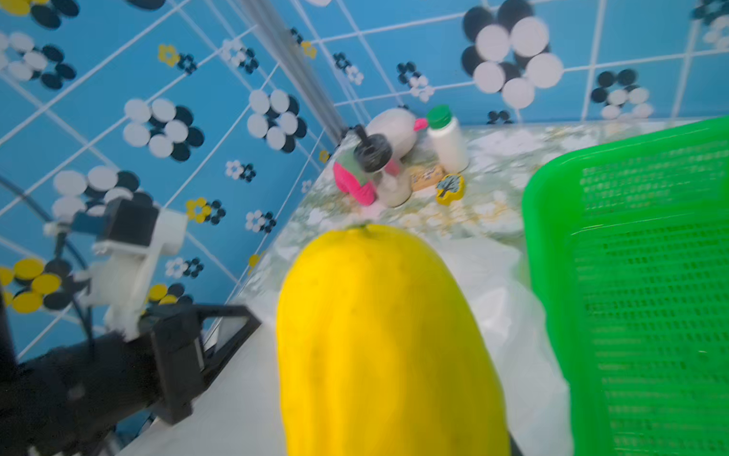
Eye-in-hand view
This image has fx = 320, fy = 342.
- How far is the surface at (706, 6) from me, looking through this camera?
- It's about 33.9 centimetres away.
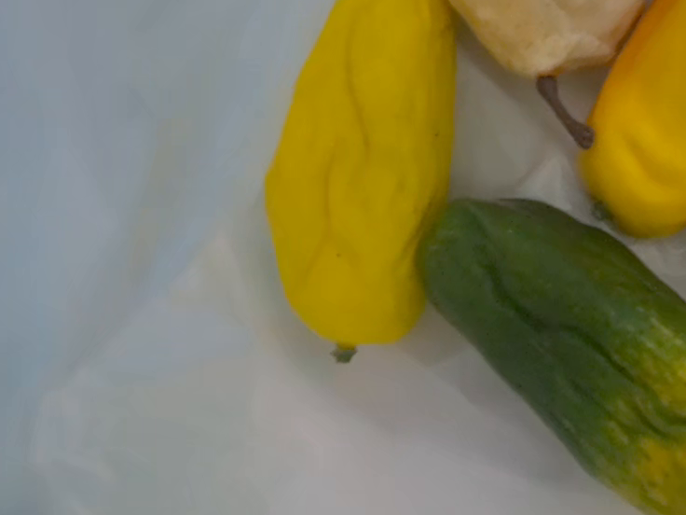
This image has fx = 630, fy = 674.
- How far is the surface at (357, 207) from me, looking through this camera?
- It's about 17.0 centimetres away.
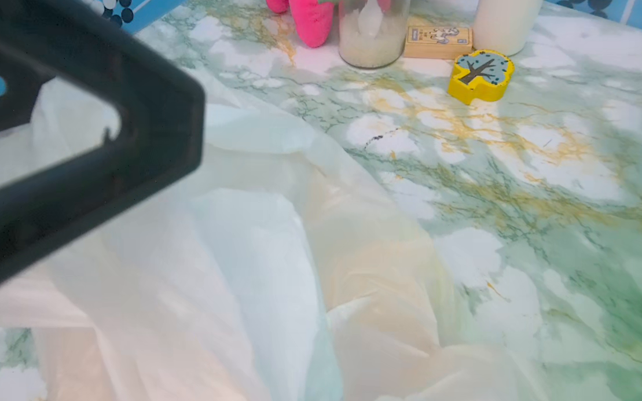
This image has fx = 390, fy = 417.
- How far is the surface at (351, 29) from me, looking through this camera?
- It's about 37.1 centimetres away.
